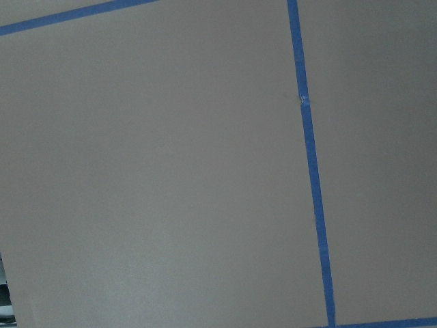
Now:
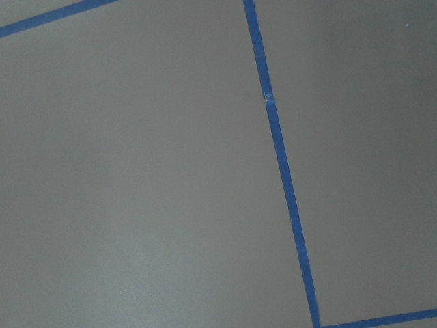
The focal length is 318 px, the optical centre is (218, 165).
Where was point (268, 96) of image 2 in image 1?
[304, 97]
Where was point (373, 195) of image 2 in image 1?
[396, 200]
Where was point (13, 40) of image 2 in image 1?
[66, 27]
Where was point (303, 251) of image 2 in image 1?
[325, 249]
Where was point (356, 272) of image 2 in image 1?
[375, 274]
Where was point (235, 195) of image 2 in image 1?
[263, 189]
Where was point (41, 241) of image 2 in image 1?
[70, 220]
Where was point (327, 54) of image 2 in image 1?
[363, 63]
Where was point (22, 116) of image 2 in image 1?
[66, 98]
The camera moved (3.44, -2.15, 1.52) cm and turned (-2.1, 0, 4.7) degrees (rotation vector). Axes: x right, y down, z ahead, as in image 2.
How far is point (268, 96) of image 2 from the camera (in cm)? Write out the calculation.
In image 1: (304, 97)
Lens distortion: small
Corrected for the turn = (304, 97) rotated by (2.1, 0, -4.7) degrees = (298, 78)
Parallax in x = 298 - 268 = 30 px
Pixels from centre = 298 - 218 = 80 px
Depth = (focal length * move right - pixels from centre * move ahead) / parallax = (318 * 3.44 - 80 * 1.52) / 30 = (1093.92 - 121.6) / 30 = 972.32 / 30 = 32.4 cm
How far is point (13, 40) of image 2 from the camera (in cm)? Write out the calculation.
In image 1: (66, 27)
Lens distortion: small
Corrected for the turn = (66, 27) rotated by (2.1, 0, -4.7) degrees = (52, 26)
Parallax in x = 52 - 13 = 39 px
Pixels from centre = 52 - 218 = -166 px
Depth = (focal length * move right - pixels from centre * move ahead) / parallax = (318 * 3.44 - (-166) * 1.52) / 39 = (1093.92 - (-252.32)) / 39 = 1346.24 / 39 = 34.5 cm
